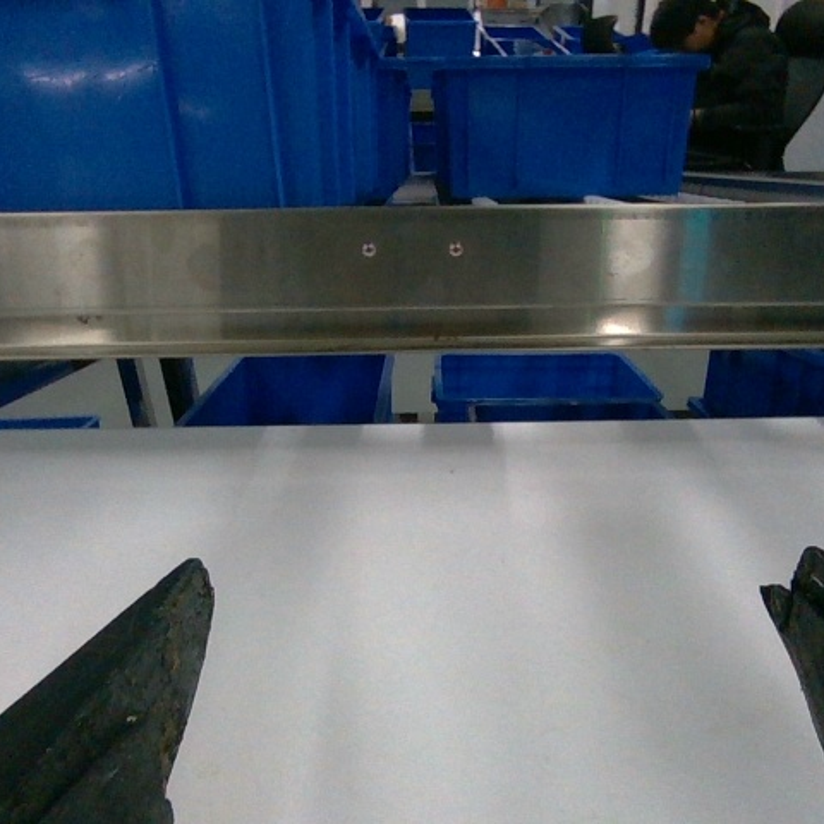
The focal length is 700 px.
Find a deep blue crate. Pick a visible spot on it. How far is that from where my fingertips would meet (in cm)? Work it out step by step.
Where the fingertips would meet: at (502, 591), depth ≈ 10.0 cm
Deep blue crate: at (522, 133), depth ≈ 89.0 cm
Forward = object depth - fingertip depth = 89.0 - 10.0 = 79.0 cm
Right of the fingertips ≈ 9.4 cm
Down from the fingertips ≈ -40.6 cm
Distance = √(forward² + right² + down²) = √(79.0² + 9.4² + (-40.6)²) = 89.3 cm
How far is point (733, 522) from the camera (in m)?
0.459
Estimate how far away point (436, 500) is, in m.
0.478
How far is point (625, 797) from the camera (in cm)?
29.6
